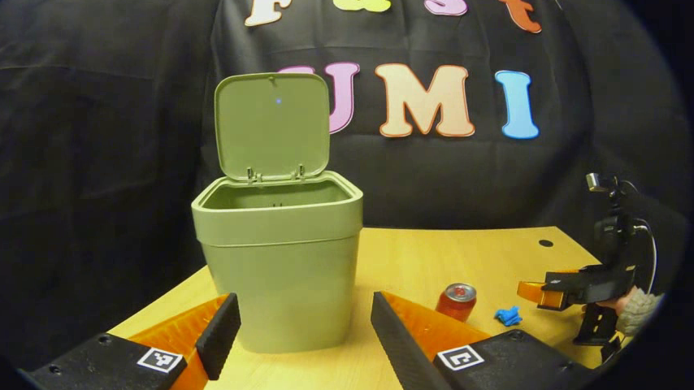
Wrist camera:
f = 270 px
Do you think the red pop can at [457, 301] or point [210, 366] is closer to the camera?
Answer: point [210, 366]
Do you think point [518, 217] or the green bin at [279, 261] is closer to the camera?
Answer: the green bin at [279, 261]
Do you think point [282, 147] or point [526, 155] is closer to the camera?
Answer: point [282, 147]
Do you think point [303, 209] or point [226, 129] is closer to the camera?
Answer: point [303, 209]
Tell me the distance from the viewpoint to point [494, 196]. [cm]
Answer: 87 centimeters
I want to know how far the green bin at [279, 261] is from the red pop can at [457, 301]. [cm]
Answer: 27 centimeters
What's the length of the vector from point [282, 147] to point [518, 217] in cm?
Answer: 95 centimeters
